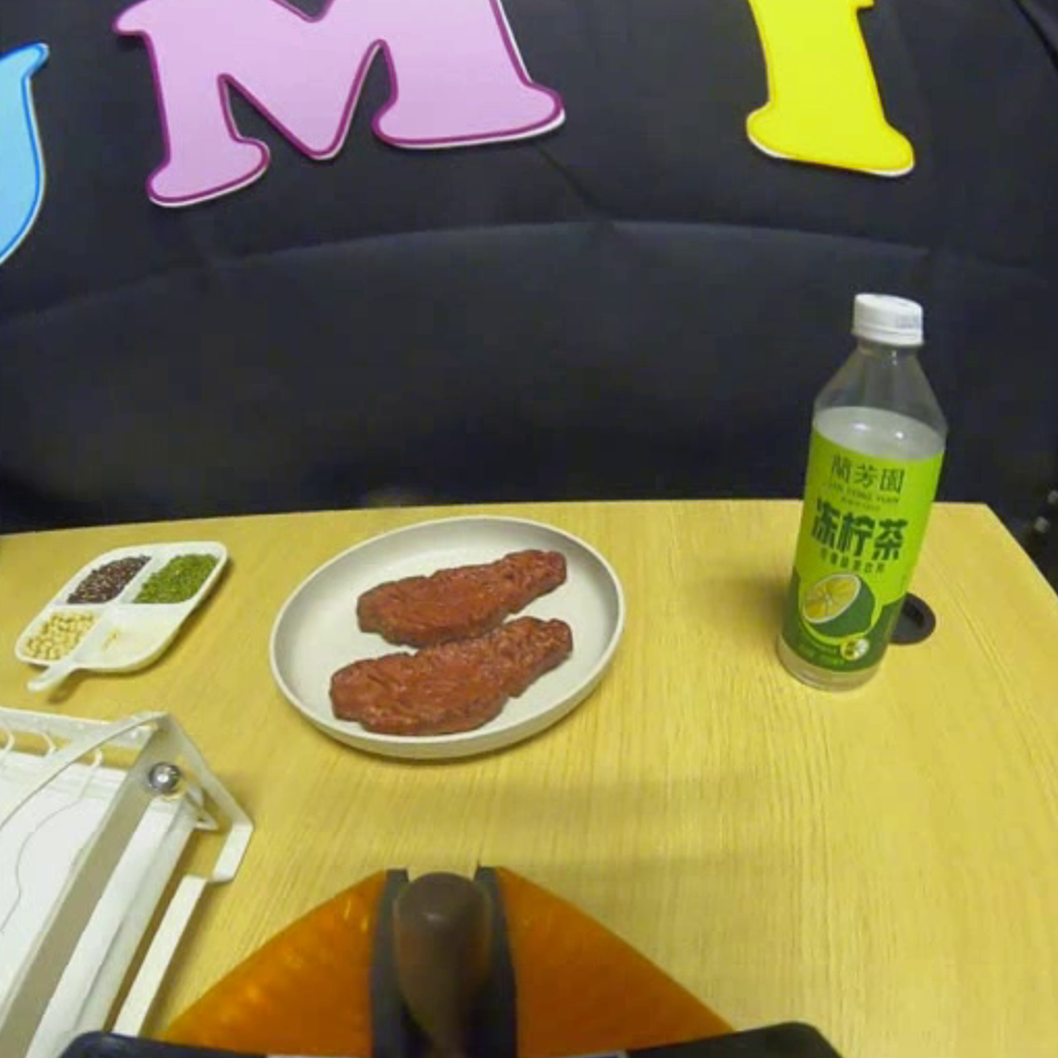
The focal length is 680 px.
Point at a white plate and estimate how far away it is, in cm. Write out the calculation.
Location: (318, 642)
Opposite edges: (272, 637), (619, 637)
Apparent size = 619 - 272 = 347 px
Physical size ≈ 19.2 cm
Depth = focal length × physical size / apparent size = 680 × 19.2 / 347 = 37.6 cm
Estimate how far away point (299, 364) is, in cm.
52.2
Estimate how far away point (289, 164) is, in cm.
40.4
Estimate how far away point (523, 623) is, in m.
0.35
